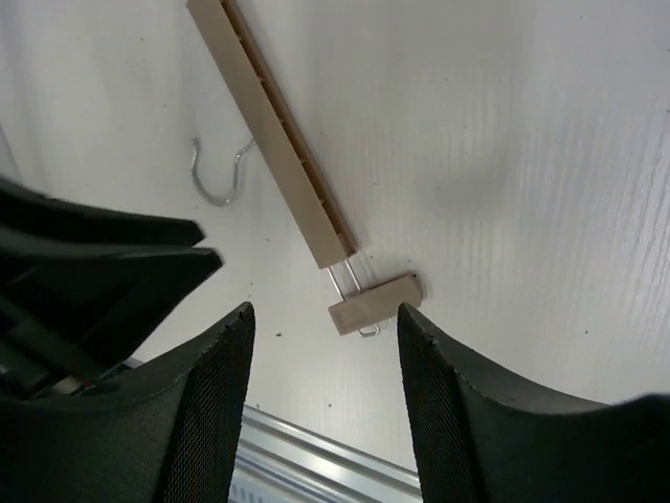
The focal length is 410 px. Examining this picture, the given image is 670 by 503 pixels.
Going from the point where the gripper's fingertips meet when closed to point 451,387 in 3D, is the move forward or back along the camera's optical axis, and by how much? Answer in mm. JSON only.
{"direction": "back", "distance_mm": 67}

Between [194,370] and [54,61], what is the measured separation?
38.9 centimetres

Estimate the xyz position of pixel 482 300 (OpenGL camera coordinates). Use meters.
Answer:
(0.083, -0.026, -0.232)

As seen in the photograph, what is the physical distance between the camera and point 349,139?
24.1 centimetres

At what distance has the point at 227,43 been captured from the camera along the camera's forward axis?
25.1 cm

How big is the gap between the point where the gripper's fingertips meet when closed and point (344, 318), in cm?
11.8

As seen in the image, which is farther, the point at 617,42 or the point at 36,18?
the point at 36,18

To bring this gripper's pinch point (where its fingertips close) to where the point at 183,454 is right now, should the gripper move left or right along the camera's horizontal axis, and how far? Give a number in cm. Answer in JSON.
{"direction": "left", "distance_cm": 2.6}

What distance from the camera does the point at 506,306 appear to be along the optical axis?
0.742 ft

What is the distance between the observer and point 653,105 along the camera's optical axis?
0.170 metres

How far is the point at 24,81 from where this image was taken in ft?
1.249

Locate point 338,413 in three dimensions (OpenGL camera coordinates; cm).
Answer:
(0.3, -12.1, -31.4)

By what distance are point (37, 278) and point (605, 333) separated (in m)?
0.265

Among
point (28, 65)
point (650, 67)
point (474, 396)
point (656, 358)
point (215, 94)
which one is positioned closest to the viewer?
point (474, 396)

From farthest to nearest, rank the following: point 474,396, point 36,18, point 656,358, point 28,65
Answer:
1. point 28,65
2. point 36,18
3. point 656,358
4. point 474,396

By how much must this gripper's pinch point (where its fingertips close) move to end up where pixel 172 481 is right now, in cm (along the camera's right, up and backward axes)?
(-2.6, -2.1, 7.5)

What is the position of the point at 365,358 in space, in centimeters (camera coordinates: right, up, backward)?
(2.2, -7.2, -28.5)

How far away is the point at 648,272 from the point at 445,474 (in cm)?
16.5

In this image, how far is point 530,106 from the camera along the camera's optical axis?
192mm

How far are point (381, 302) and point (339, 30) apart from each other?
0.514ft

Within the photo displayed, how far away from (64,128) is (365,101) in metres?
0.305

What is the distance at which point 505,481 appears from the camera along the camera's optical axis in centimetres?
6.1

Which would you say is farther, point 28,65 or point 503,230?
point 28,65

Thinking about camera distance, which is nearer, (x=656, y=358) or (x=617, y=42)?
(x=617, y=42)

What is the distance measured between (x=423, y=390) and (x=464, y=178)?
5.54 inches

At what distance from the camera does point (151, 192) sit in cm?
34.1

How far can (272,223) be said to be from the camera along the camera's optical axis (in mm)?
289
